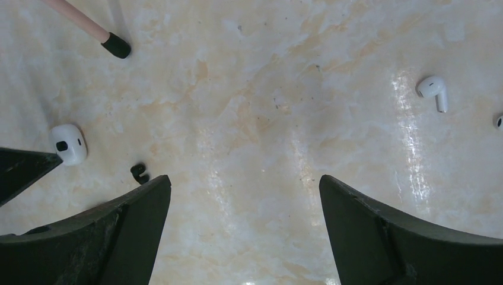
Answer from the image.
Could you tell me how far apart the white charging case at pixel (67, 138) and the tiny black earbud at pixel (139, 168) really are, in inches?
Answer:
The distance separating the white charging case at pixel (67, 138) and the tiny black earbud at pixel (139, 168) is roughly 4.3in.
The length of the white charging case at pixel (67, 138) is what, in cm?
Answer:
Tip to tip, the white charging case at pixel (67, 138) measures about 5.3cm.
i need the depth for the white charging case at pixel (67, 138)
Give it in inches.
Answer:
The distance between the lens and the white charging case at pixel (67, 138) is 12.8in.
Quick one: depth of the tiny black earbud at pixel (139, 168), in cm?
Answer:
Seen from the camera, the tiny black earbud at pixel (139, 168) lies at a depth of 30.8cm.
